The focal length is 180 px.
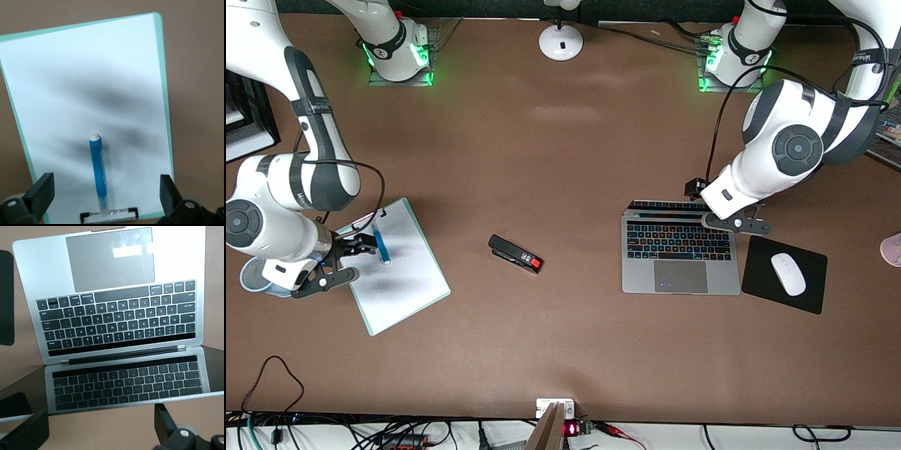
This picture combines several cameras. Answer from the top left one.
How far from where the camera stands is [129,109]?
0.840ft

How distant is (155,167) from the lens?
0.899 ft

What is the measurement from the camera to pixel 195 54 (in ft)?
0.778

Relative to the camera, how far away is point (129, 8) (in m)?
0.229

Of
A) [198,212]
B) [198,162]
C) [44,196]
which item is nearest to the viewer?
[198,212]

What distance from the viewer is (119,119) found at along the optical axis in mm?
260

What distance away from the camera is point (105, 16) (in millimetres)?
232

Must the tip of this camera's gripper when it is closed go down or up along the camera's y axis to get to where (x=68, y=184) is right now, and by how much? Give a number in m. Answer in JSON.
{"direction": "down", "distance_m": 0.054}

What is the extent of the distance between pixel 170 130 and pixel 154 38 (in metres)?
0.130

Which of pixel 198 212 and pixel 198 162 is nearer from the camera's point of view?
pixel 198 212

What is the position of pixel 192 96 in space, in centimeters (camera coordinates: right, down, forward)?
(11.4, -2.3, 24.9)

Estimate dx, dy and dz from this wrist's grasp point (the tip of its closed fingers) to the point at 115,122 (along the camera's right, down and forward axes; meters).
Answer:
(0.009, -0.045, 0.097)

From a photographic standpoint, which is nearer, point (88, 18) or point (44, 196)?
point (44, 196)

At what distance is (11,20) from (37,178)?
231 mm

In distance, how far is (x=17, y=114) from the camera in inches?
10.49

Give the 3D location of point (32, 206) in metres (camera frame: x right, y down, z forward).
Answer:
(-0.051, 0.060, 0.115)

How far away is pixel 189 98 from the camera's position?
0.819 ft

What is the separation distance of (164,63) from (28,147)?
0.233 metres

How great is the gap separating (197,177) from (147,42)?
21.8cm

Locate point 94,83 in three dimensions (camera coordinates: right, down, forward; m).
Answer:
(-0.024, -0.039, 0.251)

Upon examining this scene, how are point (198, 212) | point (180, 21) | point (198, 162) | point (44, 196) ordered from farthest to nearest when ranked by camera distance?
point (198, 162) → point (180, 21) → point (44, 196) → point (198, 212)

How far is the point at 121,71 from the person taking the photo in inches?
9.65

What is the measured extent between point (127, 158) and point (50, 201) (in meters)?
0.147

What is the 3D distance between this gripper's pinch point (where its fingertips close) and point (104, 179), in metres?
0.118

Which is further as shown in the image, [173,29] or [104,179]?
[104,179]

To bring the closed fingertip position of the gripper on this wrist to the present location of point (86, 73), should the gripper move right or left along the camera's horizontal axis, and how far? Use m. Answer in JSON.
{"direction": "left", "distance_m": 0.032}

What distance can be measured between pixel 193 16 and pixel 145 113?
142 mm
